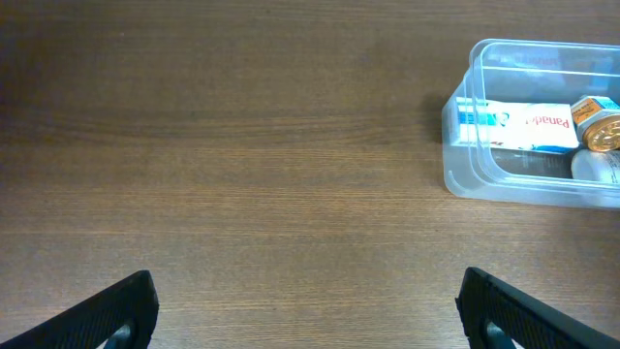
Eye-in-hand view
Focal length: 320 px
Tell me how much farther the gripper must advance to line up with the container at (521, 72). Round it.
0.25 metres.
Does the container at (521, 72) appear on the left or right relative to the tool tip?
Right.
